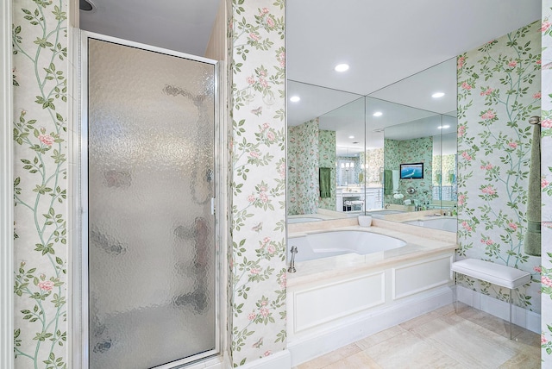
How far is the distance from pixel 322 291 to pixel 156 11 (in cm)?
242

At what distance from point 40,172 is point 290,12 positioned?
1.76 metres

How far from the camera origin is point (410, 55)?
226 cm

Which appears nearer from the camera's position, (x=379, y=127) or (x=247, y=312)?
(x=247, y=312)

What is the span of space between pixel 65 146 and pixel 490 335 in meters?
3.09

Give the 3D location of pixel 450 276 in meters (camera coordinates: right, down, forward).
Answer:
(1.75, 0.92, 2.35)

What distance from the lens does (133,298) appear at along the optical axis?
132cm

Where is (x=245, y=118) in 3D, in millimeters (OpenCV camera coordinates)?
(-180, -387, 1371)

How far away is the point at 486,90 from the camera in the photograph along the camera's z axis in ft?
7.12

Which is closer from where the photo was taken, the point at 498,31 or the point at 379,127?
the point at 498,31

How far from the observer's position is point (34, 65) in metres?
1.01

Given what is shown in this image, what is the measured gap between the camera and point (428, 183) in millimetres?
2822

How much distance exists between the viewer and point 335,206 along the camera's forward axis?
10.4ft

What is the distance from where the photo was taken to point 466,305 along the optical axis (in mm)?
2297

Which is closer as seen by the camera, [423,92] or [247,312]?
[247,312]

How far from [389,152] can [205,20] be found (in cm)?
266

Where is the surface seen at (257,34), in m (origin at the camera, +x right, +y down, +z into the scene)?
(-0.11, -0.90, 1.40)

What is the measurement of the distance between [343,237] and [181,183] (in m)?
2.24

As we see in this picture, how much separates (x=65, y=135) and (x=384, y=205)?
132 inches

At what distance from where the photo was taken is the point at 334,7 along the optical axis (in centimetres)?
162

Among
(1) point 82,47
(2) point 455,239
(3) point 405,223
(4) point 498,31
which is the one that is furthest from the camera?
(3) point 405,223

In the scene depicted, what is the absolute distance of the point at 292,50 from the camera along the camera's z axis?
2137mm

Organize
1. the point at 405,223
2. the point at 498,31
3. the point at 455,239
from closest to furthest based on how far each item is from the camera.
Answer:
the point at 498,31 → the point at 455,239 → the point at 405,223
